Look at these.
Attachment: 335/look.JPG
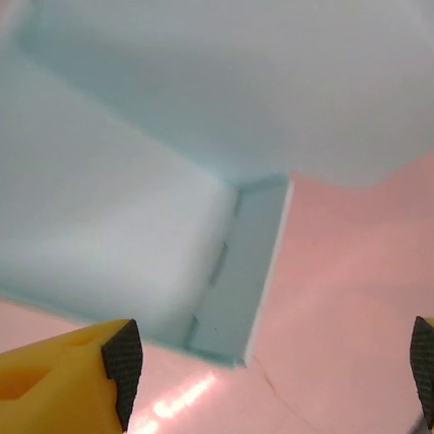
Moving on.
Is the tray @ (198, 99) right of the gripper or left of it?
left

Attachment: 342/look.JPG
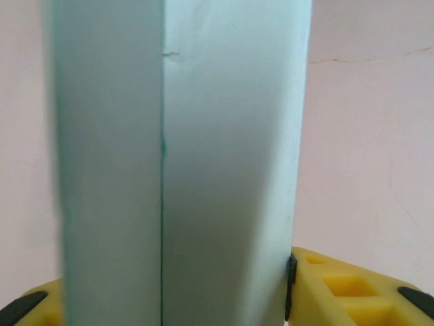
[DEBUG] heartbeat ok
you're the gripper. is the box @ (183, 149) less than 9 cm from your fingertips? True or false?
true

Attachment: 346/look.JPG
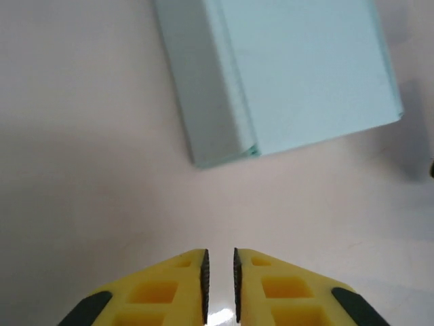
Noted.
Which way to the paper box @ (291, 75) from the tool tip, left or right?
right

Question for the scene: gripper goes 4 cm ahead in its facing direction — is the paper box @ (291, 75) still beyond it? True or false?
true

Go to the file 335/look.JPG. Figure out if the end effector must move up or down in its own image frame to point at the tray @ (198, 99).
up

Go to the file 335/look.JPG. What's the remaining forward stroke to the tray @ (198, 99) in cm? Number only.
12.4

